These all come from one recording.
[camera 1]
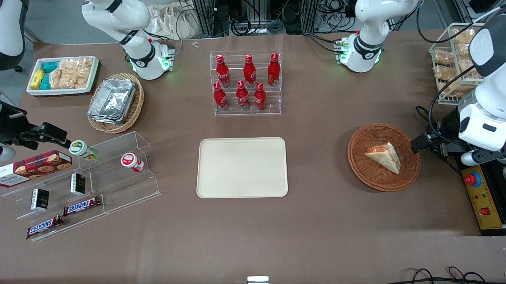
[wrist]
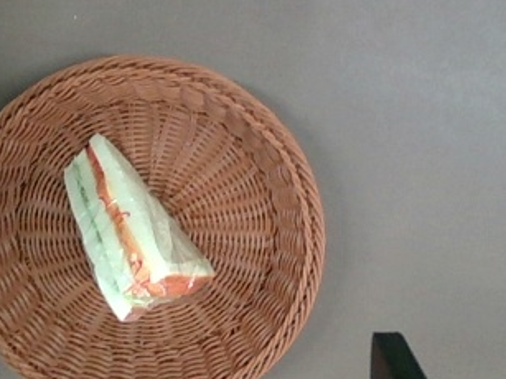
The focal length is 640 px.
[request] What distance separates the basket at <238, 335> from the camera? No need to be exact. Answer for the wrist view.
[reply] 560 millimetres.
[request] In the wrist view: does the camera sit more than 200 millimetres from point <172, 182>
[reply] Yes.
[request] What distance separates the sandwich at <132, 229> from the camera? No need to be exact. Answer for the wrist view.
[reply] 460 millimetres.
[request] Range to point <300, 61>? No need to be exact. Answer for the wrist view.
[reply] 535 millimetres.
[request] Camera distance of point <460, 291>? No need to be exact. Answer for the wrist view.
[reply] 579 millimetres.
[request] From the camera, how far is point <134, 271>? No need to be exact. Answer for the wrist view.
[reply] 444 millimetres.
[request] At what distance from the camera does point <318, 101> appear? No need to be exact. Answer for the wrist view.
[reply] 543 millimetres.
